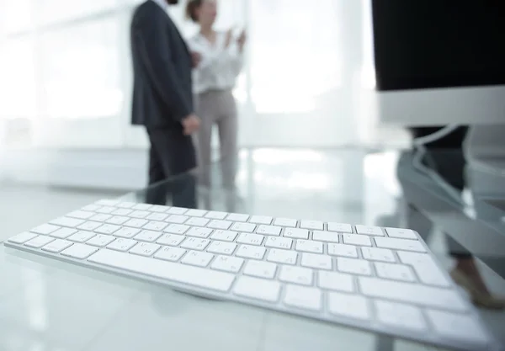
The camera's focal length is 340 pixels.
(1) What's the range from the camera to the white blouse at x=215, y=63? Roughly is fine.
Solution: 2.3 m
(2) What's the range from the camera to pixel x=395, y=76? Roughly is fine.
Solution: 1.1 m
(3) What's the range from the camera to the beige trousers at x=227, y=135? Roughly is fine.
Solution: 2.4 m
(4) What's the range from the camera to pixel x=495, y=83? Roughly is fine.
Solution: 1.0 m
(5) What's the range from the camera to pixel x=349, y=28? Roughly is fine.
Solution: 2.4 m
